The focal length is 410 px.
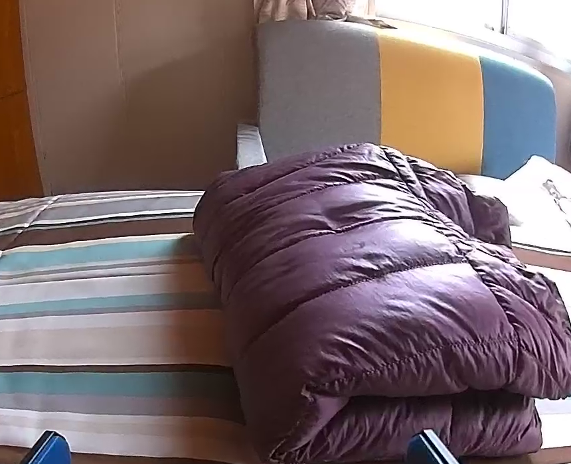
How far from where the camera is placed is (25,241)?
0.459 metres

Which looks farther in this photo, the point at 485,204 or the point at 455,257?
the point at 485,204

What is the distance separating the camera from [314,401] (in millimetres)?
175

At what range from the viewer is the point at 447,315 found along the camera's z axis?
19.0 centimetres

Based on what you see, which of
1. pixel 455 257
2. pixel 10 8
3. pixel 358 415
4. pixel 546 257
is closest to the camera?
pixel 358 415

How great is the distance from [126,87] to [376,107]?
0.933 metres

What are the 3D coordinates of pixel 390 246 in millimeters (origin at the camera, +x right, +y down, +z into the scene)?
(62, 7, 239)

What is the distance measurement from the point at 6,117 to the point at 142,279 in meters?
1.367

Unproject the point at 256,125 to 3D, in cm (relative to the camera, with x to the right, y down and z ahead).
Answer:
(-8.2, -33.4, 123.4)

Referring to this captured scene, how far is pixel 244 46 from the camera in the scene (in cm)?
141.6

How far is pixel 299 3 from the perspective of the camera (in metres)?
1.253

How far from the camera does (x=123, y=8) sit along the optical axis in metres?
1.318

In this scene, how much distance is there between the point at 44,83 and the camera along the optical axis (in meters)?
1.401

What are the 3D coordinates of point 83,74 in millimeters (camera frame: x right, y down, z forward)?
(-770, -678, 1409)

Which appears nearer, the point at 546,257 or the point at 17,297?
the point at 17,297

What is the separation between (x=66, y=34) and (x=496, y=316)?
1.722 metres

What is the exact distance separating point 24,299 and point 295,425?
317mm

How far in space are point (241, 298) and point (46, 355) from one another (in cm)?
17.6

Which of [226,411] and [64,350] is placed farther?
[64,350]

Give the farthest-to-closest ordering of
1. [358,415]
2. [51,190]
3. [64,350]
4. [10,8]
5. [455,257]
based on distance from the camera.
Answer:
[51,190]
[10,8]
[64,350]
[455,257]
[358,415]

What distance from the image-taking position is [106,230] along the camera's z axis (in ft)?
1.582

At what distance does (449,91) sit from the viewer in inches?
48.61

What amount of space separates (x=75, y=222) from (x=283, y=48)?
0.915 meters
